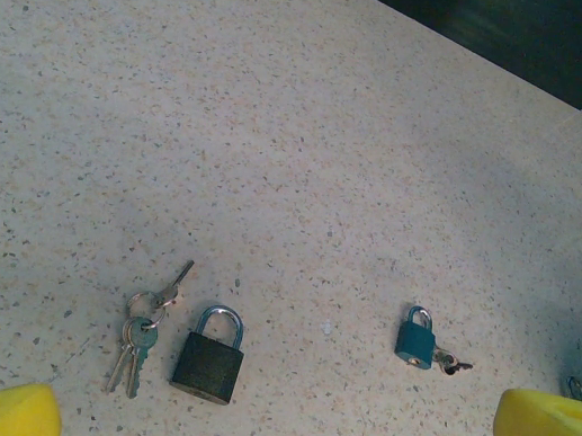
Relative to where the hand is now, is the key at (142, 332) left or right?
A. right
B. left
B
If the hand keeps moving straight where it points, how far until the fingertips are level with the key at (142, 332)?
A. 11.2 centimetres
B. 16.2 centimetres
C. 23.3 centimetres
A
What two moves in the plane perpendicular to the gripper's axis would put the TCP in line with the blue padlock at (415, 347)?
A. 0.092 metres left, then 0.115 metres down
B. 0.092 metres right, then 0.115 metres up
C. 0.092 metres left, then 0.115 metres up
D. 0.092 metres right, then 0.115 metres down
D
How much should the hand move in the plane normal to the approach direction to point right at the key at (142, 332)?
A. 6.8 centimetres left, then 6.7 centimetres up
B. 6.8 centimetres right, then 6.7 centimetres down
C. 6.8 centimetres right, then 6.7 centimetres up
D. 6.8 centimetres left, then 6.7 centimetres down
D
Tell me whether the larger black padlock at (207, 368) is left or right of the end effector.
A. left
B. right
A
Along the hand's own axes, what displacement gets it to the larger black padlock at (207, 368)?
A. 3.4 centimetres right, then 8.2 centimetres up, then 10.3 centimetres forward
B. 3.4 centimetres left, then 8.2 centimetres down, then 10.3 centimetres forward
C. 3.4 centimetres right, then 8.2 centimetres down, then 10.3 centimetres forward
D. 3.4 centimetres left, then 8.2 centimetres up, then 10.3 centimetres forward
B
